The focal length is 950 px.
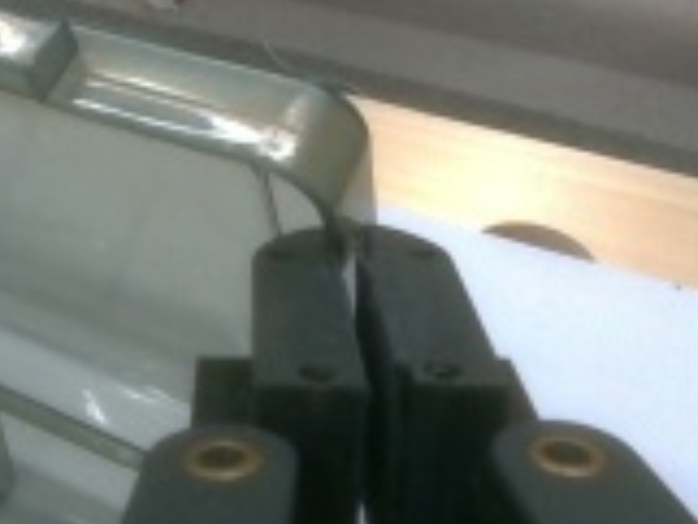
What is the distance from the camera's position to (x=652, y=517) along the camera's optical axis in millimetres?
64

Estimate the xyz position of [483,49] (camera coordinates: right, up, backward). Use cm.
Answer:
(25.0, 40.3, -180.7)

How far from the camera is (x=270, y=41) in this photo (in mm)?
1765

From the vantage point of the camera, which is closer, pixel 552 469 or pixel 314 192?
pixel 552 469

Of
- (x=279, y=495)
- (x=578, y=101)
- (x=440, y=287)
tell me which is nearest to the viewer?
(x=279, y=495)

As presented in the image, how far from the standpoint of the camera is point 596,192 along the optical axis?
15.66 inches

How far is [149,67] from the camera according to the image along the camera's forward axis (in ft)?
0.362

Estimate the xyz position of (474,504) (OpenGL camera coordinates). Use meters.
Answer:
(0.009, -0.018, -0.073)

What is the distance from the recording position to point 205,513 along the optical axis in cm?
6.3

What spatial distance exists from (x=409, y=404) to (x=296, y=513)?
13mm

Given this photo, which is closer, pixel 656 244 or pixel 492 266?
pixel 492 266

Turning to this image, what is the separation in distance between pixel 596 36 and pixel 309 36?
1.835ft

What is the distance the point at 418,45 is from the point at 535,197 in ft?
4.787

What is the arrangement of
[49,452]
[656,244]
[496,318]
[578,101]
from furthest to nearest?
[578,101] > [656,244] > [496,318] > [49,452]

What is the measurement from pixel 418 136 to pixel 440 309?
0.337 m

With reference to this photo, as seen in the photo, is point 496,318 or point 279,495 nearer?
point 279,495

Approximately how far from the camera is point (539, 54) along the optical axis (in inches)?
71.39

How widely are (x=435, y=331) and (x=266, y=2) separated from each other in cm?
188.2

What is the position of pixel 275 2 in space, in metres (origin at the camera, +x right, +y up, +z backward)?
(-0.151, 0.525, -1.885)

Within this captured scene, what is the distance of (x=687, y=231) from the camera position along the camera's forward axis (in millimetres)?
382

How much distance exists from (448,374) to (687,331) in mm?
251

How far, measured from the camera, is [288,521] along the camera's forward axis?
6.3 cm

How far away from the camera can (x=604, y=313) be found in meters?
0.314
